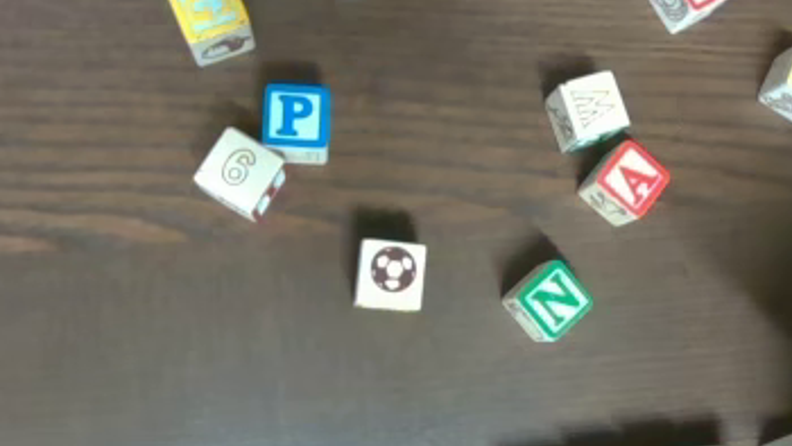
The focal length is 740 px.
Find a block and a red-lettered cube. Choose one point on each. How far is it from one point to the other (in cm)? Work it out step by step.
Block: pixel (207, 3), depth ≈ 33.9 cm
Red-lettered cube: pixel (630, 179), depth ≈ 36.7 cm
Offset across the image ≈ 21.7 cm
Depth offset = 36.7 - 33.9 = 2.8 cm
Distance = √(offset across the image² + depth offset²) = √(21.7² + 2.8²) = 21.9 cm
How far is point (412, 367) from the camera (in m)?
0.37
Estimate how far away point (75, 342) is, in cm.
33.9
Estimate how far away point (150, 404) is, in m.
0.34
